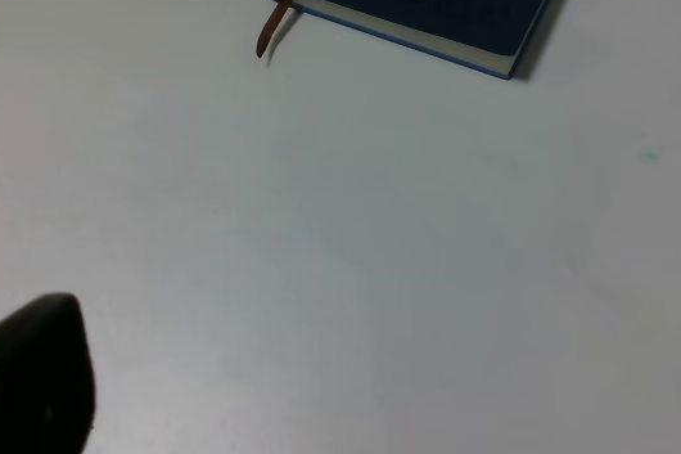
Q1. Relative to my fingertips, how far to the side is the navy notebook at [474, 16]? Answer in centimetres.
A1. right 4.9 cm

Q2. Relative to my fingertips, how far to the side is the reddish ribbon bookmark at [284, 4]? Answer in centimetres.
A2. left 5.6 cm

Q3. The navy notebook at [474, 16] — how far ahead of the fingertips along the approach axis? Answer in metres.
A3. roughly 0.311 m

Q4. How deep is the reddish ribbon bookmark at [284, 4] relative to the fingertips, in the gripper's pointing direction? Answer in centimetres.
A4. roughly 33.5 cm

